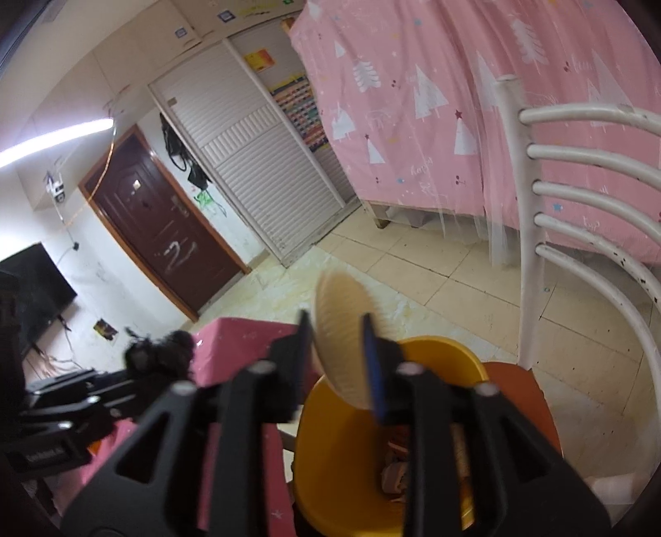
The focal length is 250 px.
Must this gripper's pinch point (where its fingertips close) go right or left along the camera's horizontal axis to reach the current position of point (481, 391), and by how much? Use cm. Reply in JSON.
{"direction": "right", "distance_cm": 4.3}

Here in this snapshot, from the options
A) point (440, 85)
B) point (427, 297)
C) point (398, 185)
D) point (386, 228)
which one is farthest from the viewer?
point (386, 228)

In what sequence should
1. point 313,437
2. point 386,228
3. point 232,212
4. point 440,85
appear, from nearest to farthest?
point 313,437 < point 440,85 < point 386,228 < point 232,212

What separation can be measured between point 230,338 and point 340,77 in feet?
4.436

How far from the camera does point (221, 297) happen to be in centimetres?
254.0

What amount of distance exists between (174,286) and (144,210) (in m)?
0.871

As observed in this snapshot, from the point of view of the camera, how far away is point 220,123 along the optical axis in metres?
1.609

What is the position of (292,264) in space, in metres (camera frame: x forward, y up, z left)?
(2.161, -0.031, 0.367)

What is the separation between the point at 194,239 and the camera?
2325mm

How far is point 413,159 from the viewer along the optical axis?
1.092 m

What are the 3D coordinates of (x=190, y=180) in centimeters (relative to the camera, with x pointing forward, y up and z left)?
(170.1, 63.2, 114.1)

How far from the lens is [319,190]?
212.0 centimetres

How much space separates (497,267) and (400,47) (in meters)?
1.052

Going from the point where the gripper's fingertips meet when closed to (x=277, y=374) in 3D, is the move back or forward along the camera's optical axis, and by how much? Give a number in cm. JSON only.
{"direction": "back", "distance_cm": 5.2}

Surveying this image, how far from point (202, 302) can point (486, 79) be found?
9.699ft

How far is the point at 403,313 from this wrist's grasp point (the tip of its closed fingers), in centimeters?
107.2

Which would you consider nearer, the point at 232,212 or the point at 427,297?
the point at 427,297

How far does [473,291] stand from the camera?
988 mm

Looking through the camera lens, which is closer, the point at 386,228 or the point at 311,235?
the point at 386,228

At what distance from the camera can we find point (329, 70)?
1.120m

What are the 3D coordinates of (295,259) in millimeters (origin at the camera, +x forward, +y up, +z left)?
(2185, 16, 345)

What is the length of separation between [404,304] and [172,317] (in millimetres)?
2470

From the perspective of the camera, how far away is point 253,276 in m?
2.457

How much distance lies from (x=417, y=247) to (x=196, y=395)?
4.804ft

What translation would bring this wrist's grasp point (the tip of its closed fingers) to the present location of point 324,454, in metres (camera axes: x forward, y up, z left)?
(0.119, -0.203, 0.014)

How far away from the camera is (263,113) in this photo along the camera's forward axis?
1.730m

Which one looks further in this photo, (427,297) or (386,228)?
(386,228)
